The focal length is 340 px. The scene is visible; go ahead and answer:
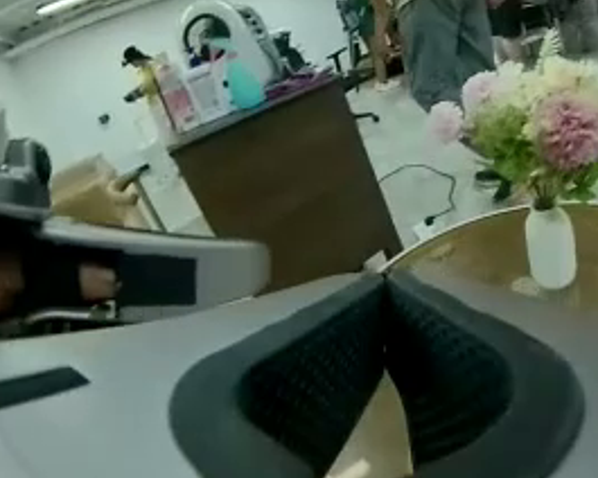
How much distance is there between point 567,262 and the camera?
1.177 feet

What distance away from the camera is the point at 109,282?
0.130 m

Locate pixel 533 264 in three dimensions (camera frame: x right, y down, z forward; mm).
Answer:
(298, 55, 399)

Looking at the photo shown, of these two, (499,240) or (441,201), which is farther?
(441,201)

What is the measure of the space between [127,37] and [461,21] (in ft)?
16.006

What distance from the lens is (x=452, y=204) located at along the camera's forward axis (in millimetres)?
1347

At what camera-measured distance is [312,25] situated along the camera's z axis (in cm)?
434.1

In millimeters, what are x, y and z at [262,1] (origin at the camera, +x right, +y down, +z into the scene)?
(-685, -3222, 4082)

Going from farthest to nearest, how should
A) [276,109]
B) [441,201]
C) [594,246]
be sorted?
[441,201], [276,109], [594,246]

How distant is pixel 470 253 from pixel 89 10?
551.5 centimetres

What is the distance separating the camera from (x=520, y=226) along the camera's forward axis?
52.6cm

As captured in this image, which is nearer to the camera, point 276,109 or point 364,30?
point 276,109

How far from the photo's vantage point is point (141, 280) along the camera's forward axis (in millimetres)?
136

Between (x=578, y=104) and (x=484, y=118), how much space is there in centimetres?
11.4

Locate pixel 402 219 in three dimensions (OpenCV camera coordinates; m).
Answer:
(0.435, -0.067, 1.444)

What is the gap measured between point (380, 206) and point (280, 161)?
0.336 metres

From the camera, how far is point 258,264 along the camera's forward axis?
17.1 centimetres

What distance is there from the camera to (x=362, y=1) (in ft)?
10.460

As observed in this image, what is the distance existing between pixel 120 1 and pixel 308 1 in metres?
2.680

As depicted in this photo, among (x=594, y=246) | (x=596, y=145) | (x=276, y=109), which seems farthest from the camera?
(x=276, y=109)

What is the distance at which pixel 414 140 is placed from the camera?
2.086m

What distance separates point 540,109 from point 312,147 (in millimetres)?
675

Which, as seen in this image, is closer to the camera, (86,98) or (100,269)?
(100,269)
